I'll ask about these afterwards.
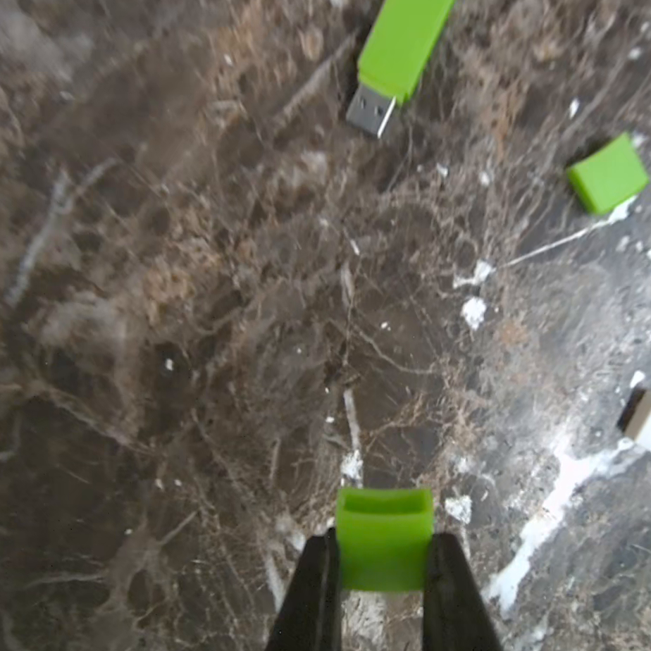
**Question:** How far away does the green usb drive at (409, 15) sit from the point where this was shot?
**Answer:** Approximately 6 inches

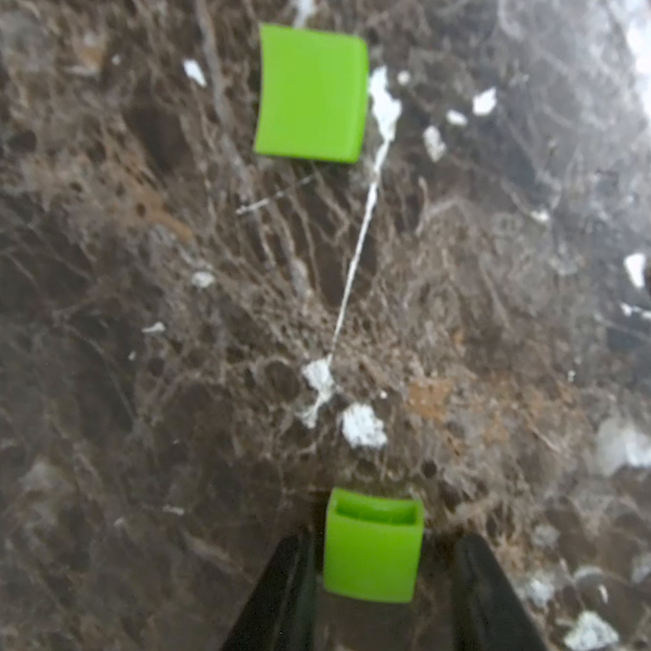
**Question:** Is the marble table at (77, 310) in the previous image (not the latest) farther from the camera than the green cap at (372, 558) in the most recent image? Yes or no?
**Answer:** Yes

